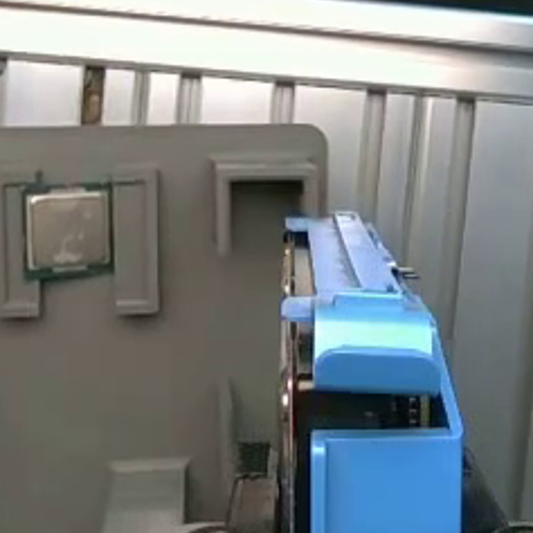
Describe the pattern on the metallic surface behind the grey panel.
Vertical ridges or grooves
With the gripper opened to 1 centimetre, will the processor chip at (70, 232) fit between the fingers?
no
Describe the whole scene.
A grey plastic panel with molded raised parts holds a square silver chip with a green edge on the left. A bright blue plastic part with dark sections stands in the foreground on the right. Behind them is a ridged, silvery metallic surface with a horizontal rail along the top.
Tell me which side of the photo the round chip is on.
The chip is square rather than round, and it is on the left side.
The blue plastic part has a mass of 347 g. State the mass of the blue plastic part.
The blue plastic part has a mass of 347 g.
